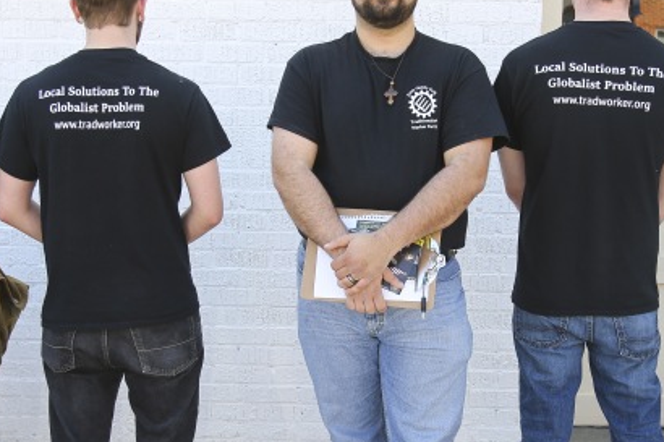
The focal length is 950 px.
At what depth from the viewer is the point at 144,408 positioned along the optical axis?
274 centimetres

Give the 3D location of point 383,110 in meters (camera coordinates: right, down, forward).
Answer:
(0.14, -0.29, 2.58)

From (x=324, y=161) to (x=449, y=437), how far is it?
0.85 m

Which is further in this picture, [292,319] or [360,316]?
[292,319]

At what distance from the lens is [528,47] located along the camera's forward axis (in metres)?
2.74

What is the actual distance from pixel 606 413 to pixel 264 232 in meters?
1.68

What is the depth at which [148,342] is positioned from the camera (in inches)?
105

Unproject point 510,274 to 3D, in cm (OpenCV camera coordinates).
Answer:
(75, 22, 393)

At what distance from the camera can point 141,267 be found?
8.67 ft

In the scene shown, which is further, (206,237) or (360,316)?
(206,237)

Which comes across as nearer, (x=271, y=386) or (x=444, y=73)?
(x=444, y=73)

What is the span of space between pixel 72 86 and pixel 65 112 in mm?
71

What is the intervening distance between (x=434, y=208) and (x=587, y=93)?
0.57m

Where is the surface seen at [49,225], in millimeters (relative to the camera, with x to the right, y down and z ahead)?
(-769, 16, 2654)

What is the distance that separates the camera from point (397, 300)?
8.26 feet

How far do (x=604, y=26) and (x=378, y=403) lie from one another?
1256 millimetres

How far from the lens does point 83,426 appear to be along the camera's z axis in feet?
8.94

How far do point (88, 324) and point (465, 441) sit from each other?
1998mm

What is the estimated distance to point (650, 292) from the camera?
275 centimetres

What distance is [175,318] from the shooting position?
269cm

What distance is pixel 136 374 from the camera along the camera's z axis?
269 cm
